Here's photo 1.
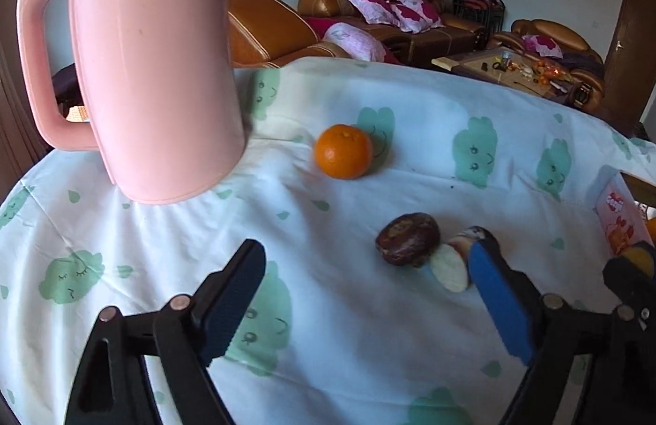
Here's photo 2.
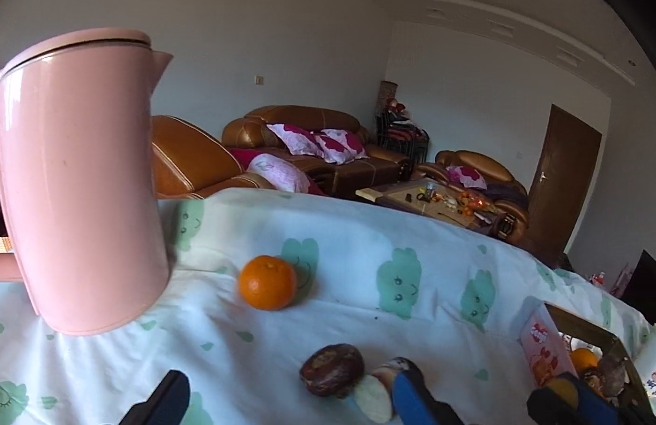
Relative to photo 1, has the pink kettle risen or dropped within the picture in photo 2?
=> dropped
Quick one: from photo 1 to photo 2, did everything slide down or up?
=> down
